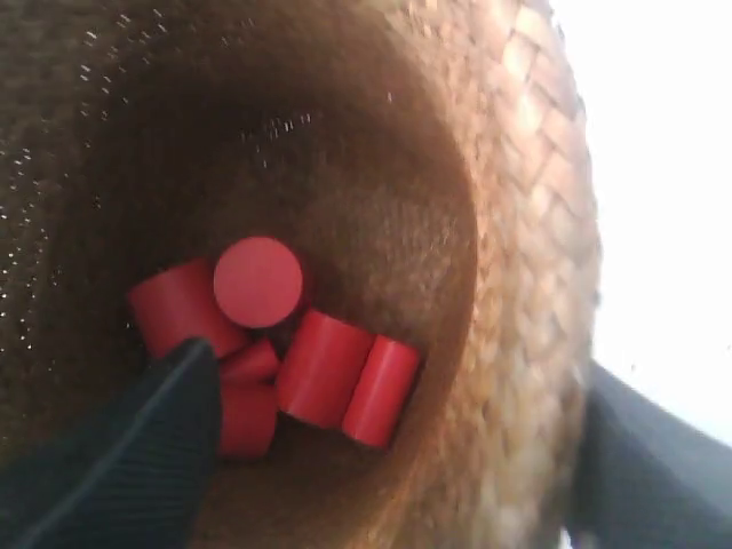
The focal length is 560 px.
Judging from the image, how far is the point at [685, 310] from the point at [577, 63]?
A. 0.18 m
B. 0.32 m
Answer:
A
Give the depth of the point at [716, 339] relative to the camera.
A. 1.40 m
B. 0.35 m
C. 0.17 m
D. 0.70 m
Answer:
B
For this image, determine the depth of the point at [702, 313].
A. 0.35 m
B. 0.69 m
C. 2.65 m
D. 1.35 m
Answer:
A
The point at [707, 101] is how far from the point at [596, 134]?
A. 0.08 m
B. 0.05 m
C. 0.03 m
Answer:
A
